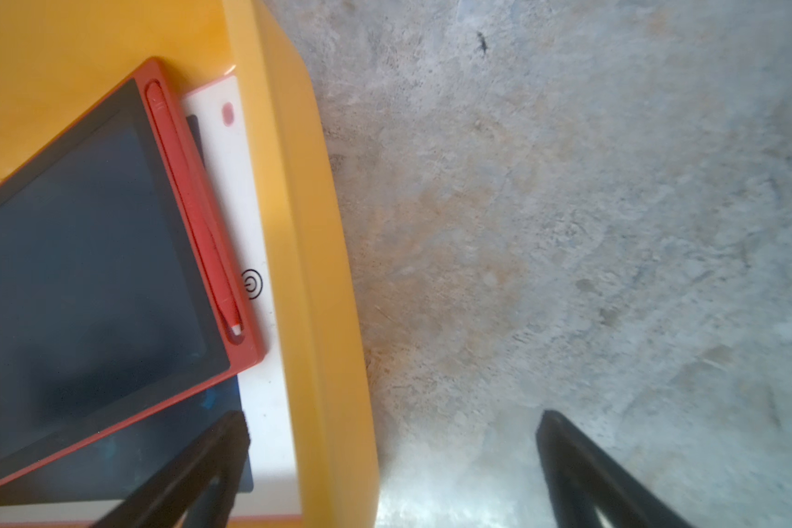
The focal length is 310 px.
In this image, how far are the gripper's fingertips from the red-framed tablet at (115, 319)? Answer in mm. 152 mm, roughly.
